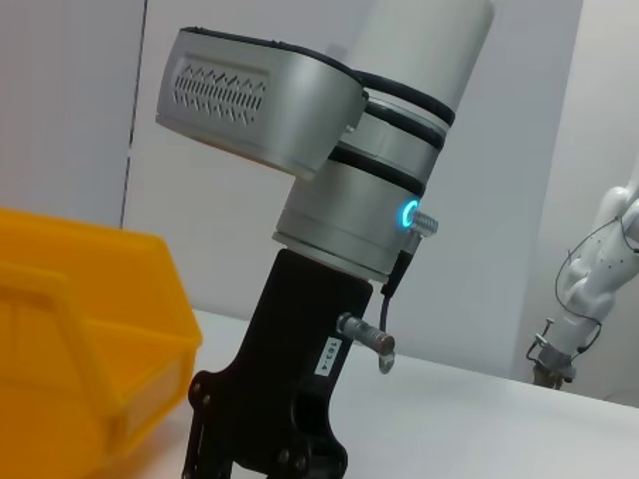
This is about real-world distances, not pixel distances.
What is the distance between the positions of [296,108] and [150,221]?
0.567 metres

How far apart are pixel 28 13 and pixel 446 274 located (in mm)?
423

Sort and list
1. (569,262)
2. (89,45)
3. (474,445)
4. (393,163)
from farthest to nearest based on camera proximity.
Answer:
(569,262), (89,45), (474,445), (393,163)

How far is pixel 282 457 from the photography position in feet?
1.203

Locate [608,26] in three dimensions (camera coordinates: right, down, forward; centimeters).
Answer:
(77.2, -57.2, 234.7)

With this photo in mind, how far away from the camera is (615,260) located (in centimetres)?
186.9

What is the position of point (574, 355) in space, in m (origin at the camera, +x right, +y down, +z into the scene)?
(0.591, 0.269, 2.027)

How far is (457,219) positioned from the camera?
0.794 m

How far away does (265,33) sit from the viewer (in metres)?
0.811

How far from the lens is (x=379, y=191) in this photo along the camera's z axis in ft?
1.197

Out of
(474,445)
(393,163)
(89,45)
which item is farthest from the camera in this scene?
(89,45)

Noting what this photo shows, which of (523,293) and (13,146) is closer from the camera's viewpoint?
(13,146)

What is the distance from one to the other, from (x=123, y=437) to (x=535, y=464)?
0.295m

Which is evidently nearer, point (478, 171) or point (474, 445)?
point (474, 445)

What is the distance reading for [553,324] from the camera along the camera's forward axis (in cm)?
204.5

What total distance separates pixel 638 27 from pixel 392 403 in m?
1.968

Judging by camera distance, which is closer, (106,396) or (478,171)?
(106,396)

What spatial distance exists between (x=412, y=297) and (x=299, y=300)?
1.483 feet

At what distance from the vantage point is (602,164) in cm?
238.9

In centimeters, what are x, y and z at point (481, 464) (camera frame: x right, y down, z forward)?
(10.6, 14.8, 57.4)

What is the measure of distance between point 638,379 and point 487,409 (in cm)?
190.4

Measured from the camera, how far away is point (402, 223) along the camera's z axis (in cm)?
37.2

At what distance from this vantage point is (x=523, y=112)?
2.531 ft
